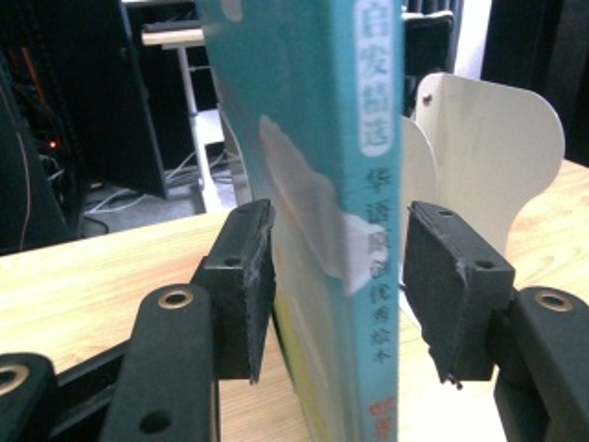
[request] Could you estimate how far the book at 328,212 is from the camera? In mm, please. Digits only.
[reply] 64
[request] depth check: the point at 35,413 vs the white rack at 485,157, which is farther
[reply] white rack at 485,157
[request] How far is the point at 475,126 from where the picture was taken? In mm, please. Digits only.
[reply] 331
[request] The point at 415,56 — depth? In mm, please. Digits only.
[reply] 1066
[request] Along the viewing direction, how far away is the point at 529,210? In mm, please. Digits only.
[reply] 468
